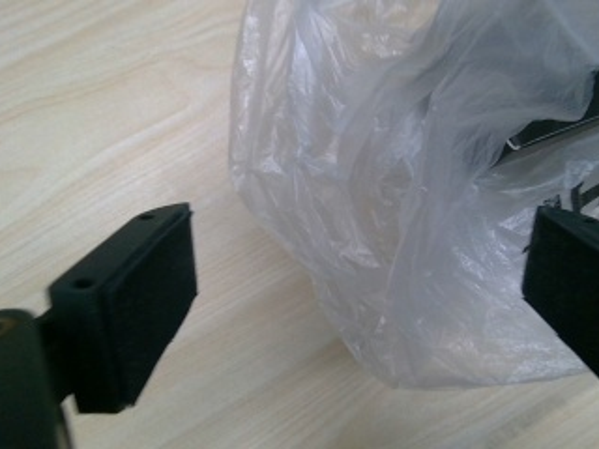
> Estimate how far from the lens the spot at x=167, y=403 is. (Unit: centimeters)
16.8 centimeters.
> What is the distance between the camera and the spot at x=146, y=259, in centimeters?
8.0 centimeters.
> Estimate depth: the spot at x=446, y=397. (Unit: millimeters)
161 millimeters.
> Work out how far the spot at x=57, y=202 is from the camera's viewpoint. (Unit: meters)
0.185 meters.
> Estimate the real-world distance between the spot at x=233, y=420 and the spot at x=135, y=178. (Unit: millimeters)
110 millimeters.
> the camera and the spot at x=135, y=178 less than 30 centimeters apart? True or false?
True.
